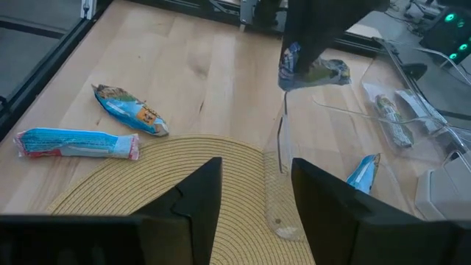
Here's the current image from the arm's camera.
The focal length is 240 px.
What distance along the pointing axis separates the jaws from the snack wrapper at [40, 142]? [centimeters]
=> 15.2
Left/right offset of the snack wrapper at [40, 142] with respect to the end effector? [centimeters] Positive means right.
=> -23.4
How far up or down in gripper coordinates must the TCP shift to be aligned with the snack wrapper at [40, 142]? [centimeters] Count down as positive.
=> 5.1
